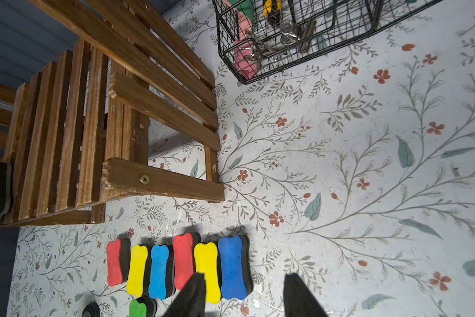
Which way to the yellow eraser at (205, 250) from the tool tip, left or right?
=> left
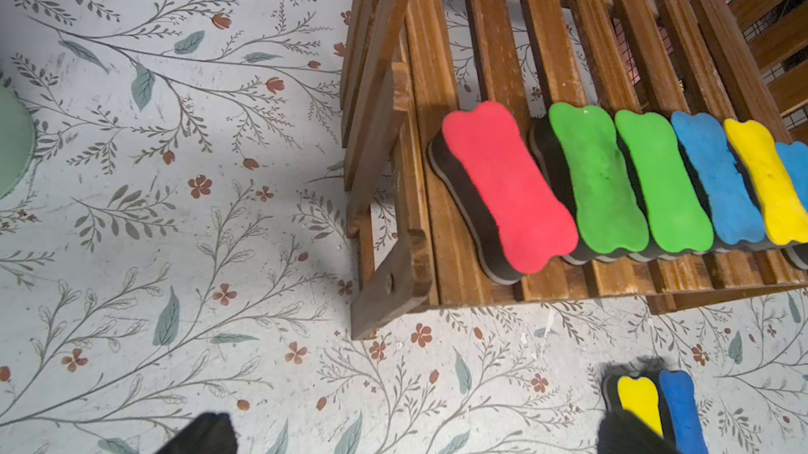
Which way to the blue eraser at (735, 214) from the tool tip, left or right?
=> right
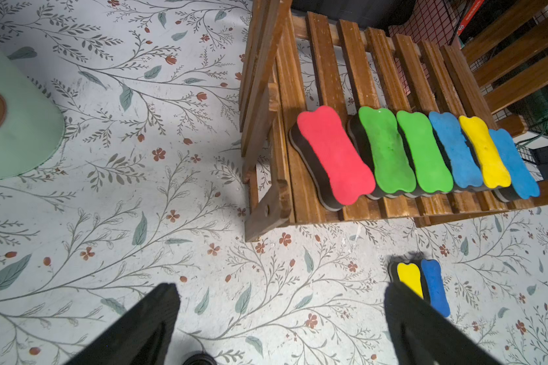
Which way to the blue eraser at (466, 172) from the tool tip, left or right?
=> right
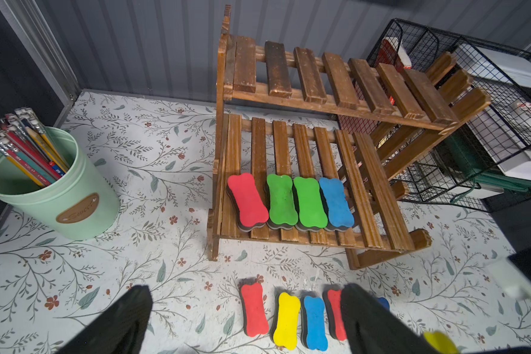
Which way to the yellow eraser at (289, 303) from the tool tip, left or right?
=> right
